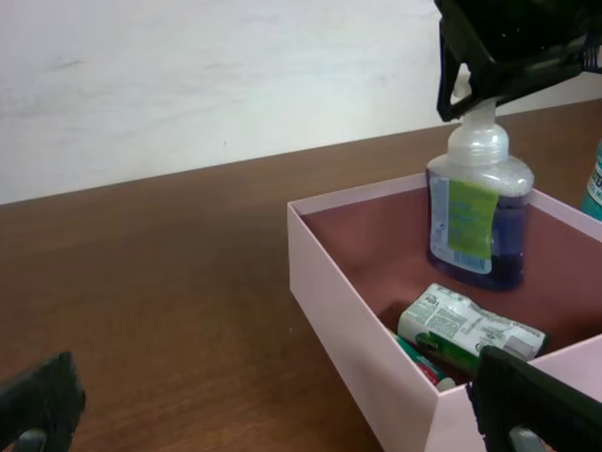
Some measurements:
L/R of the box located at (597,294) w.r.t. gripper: right
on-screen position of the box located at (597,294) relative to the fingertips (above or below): above
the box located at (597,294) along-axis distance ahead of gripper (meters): 0.17
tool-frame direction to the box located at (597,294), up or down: down
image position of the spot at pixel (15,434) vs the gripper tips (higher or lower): lower
